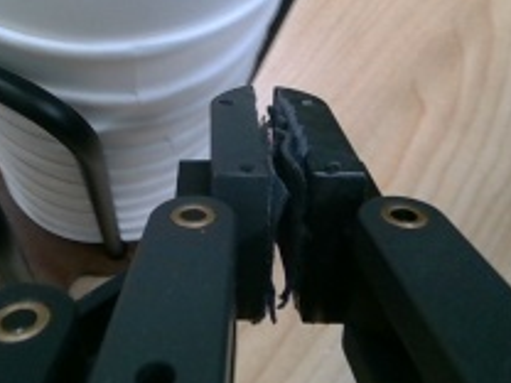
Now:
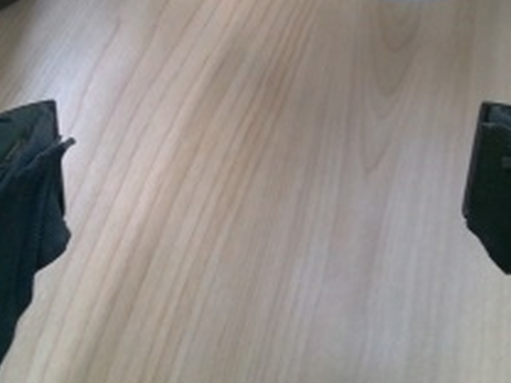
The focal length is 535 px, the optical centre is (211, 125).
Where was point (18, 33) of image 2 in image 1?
hidden
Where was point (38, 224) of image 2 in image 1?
on the gripper
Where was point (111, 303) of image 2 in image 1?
out of view
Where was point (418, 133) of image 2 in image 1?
out of view
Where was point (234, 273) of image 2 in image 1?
out of view
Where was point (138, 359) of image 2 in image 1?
out of view
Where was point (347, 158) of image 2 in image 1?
out of view
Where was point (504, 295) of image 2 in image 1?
out of view
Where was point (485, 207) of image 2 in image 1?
on the gripper
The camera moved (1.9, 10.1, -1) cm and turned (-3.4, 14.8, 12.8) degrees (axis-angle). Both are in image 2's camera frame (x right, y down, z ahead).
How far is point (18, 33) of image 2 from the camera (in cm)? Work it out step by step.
In image 1: hidden, so can't triangulate
Depth by eye ≈ 21.9 cm
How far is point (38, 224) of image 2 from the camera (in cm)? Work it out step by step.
In image 1: it moves with the camera, so can't triangulate
Depth by eye ≈ 7.9 cm
